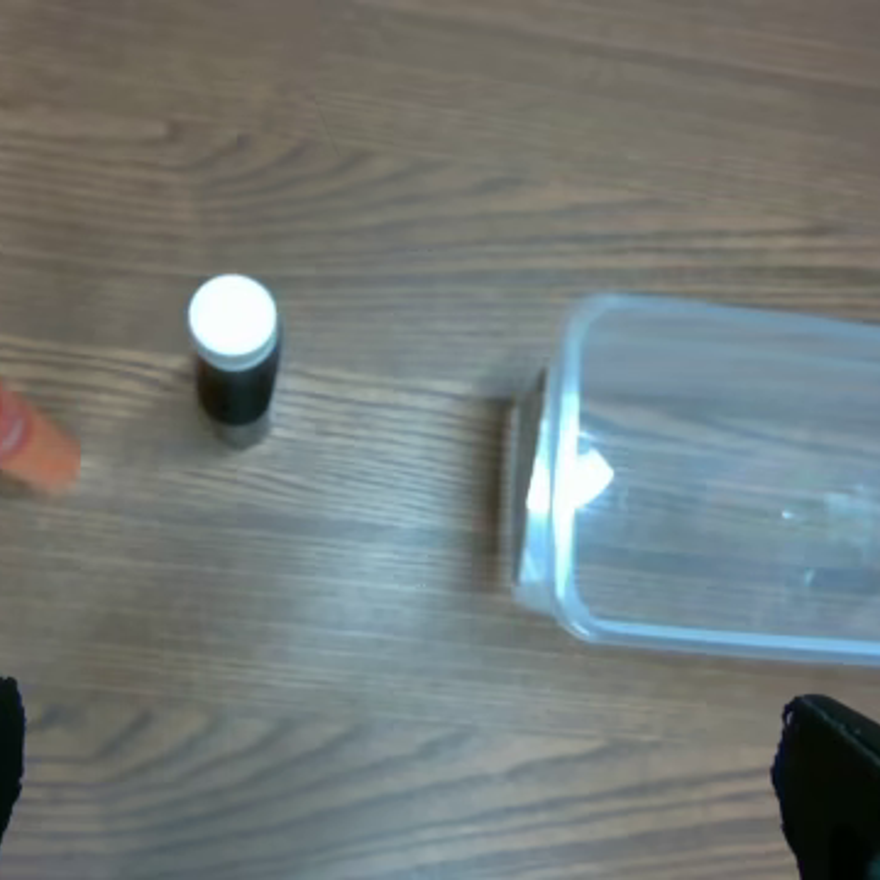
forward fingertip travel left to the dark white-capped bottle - 18.7 cm
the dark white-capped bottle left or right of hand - left
